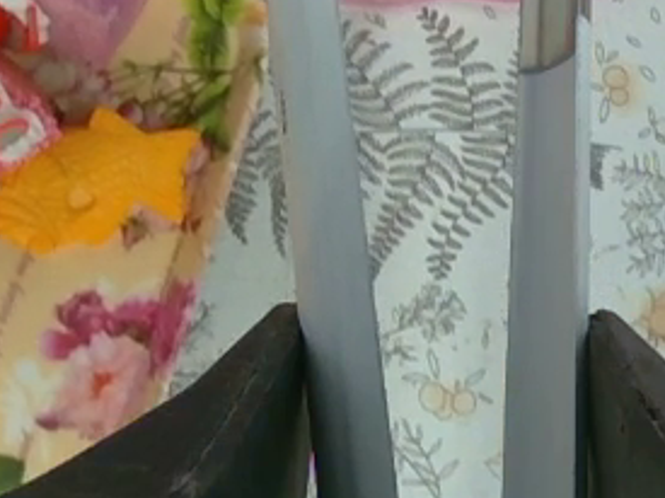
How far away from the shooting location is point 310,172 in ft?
0.42

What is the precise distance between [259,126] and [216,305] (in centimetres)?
5.8

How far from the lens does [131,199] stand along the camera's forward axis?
318mm

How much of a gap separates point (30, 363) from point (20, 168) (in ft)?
0.20

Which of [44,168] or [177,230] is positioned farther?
[177,230]

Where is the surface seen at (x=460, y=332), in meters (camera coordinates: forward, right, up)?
(0.342, 0.043, -0.027)

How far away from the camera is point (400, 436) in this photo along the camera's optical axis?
33.9 cm

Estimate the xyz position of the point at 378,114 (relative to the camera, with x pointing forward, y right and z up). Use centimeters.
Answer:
(34.2, 1.6, 4.4)

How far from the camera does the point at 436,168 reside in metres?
0.34

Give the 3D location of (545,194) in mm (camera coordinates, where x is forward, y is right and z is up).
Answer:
(130, 27, 7)

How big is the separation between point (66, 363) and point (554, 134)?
0.743ft

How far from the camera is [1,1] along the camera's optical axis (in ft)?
0.96

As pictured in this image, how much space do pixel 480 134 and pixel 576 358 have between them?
228mm

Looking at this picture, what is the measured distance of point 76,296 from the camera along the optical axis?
1.068 ft

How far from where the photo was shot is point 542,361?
125 millimetres

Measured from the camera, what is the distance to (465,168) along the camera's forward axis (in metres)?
0.34

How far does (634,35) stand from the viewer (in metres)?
0.35

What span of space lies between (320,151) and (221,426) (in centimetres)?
4.0
